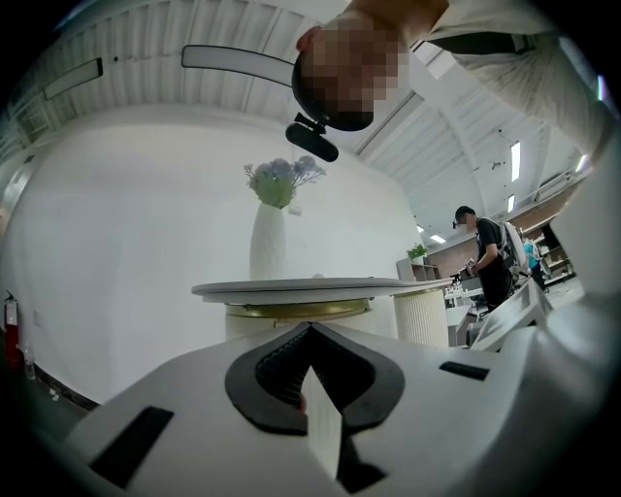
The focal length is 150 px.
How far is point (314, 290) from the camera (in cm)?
18.4
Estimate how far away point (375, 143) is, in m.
1.566
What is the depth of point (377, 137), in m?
1.500
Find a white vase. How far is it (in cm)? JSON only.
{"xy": [269, 251], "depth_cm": 26.4}
